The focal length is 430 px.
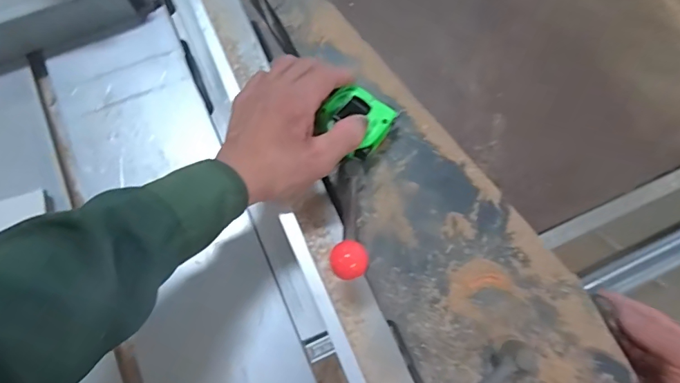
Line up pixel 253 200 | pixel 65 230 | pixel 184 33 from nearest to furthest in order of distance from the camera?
pixel 65 230 < pixel 253 200 < pixel 184 33

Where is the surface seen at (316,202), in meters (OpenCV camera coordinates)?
(-0.023, 0.010, 0.417)

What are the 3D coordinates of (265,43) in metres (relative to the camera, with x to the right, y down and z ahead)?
(-0.080, -0.158, 0.458)

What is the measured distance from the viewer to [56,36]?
50.9cm

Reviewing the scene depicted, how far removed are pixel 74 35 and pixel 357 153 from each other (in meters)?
0.38

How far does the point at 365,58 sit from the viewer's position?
455mm

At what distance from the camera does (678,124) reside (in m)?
0.50

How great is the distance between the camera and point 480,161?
1.590 feet

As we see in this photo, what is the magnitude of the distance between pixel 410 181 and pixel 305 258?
0.429 feet

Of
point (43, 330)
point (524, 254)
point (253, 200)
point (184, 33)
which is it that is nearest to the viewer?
point (43, 330)

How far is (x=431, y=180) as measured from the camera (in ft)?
1.38

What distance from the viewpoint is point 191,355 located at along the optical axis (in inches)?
16.87

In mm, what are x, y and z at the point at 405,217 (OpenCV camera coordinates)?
(63, 25, 411)

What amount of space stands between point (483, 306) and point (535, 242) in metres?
0.08

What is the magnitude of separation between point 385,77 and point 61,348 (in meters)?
0.36

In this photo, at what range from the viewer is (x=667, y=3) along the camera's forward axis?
550 mm

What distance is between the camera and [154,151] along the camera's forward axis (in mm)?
480

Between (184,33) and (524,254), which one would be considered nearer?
(524,254)

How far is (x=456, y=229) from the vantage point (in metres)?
0.41

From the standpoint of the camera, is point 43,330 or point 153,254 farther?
point 153,254

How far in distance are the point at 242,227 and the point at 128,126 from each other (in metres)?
0.18

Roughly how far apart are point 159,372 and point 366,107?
32.9 cm

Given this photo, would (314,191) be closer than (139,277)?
No
